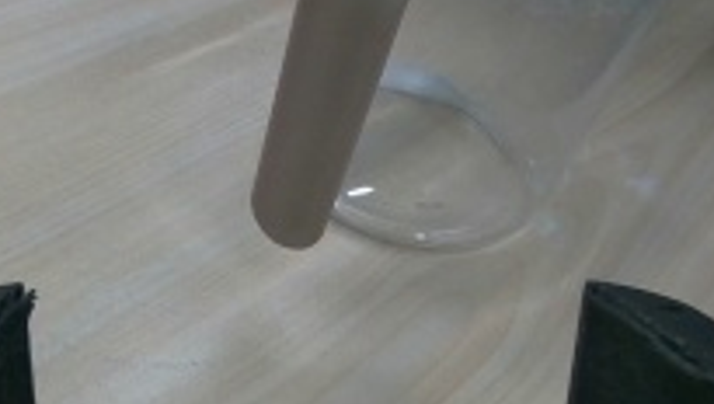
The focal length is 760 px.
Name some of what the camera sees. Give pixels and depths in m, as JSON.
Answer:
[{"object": "jar", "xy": [482, 78], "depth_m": 0.167}]

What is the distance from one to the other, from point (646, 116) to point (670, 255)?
0.214 feet

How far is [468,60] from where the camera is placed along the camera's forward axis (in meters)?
0.164

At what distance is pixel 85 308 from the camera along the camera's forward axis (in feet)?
0.530

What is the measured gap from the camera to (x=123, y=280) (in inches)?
6.67

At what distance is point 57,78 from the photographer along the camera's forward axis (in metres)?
0.215

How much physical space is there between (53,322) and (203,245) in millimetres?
42

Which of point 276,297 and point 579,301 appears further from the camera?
point 579,301

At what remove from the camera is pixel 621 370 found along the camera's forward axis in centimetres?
9.1

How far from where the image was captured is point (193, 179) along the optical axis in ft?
0.651

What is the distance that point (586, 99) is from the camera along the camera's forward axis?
0.600 ft

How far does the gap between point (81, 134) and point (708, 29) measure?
24.9 cm

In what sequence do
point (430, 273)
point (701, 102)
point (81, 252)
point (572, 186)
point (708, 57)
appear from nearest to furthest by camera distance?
1. point (81, 252)
2. point (430, 273)
3. point (572, 186)
4. point (701, 102)
5. point (708, 57)

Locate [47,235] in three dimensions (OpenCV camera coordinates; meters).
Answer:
(-0.075, 0.008, 0.173)

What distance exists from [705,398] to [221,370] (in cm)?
10.4

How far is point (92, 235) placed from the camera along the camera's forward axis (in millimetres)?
176

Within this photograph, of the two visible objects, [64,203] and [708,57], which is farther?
[708,57]

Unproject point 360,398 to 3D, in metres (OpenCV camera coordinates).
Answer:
(0.000, 0.043, 0.163)
